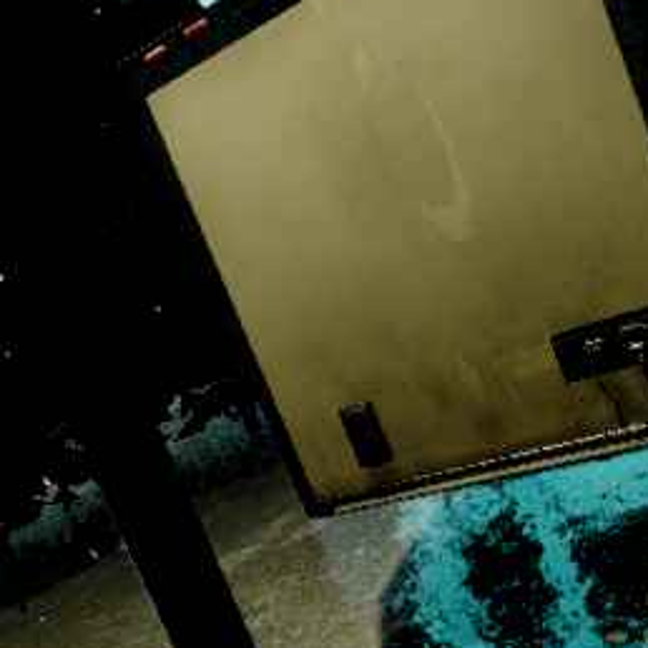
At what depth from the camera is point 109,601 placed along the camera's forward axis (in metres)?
7.81

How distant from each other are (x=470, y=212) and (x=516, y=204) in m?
0.20

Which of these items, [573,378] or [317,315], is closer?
[573,378]

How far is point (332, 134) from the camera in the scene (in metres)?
3.71

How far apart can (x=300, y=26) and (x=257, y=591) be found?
4601 millimetres

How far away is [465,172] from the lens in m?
3.51

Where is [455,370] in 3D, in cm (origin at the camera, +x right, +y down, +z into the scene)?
(61, 22, 375)

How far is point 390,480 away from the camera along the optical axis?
4.04 m

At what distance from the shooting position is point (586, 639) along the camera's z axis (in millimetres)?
4152

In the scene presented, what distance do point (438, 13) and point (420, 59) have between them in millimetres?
186

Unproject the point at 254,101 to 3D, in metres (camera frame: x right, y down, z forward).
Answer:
(-0.33, -1.04, 3.83)

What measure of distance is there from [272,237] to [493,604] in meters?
2.65

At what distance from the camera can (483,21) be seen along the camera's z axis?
334cm

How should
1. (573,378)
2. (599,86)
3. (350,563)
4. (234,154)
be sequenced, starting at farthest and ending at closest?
(350,563) → (234,154) → (573,378) → (599,86)

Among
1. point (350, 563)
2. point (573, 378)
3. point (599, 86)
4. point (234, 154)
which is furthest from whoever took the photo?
point (350, 563)

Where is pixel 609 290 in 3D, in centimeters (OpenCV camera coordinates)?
(118, -14, 339)

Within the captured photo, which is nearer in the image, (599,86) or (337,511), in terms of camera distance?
(599,86)

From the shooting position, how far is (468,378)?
3.73 metres

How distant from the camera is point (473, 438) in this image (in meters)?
3.80

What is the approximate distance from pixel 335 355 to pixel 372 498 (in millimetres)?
772

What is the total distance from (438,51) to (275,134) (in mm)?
847

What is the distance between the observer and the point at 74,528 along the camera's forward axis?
11.8 m
